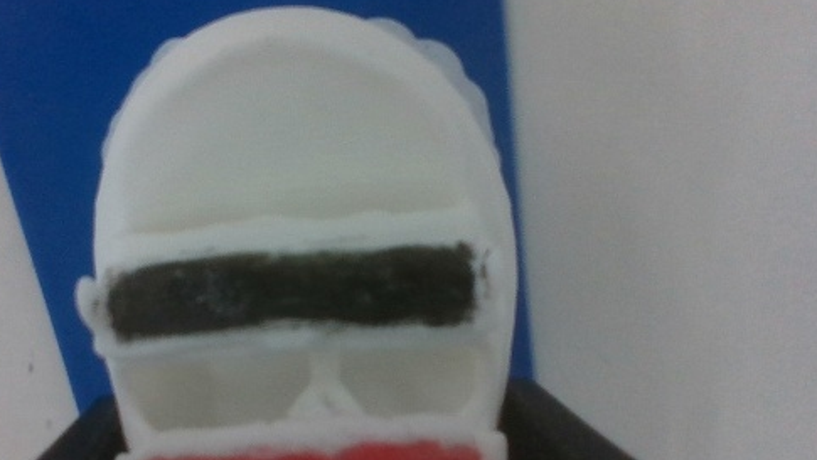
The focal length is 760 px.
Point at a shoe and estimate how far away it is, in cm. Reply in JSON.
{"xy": [299, 171], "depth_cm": 10.3}
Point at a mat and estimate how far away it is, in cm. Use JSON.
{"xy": [48, 53], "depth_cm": 14.5}
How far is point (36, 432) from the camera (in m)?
0.173
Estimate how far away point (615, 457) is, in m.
0.093
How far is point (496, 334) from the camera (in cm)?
15.4
